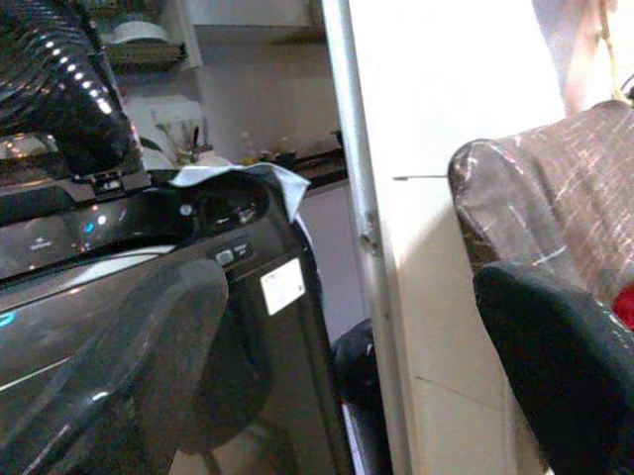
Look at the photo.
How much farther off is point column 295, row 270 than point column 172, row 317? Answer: Point column 295, row 270 sits 377 millimetres further back.
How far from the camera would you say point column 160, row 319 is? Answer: Maybe 68 millimetres.
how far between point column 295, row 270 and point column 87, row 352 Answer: Around 387 millimetres.
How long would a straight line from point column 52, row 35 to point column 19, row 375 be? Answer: Around 474 millimetres, point to point.
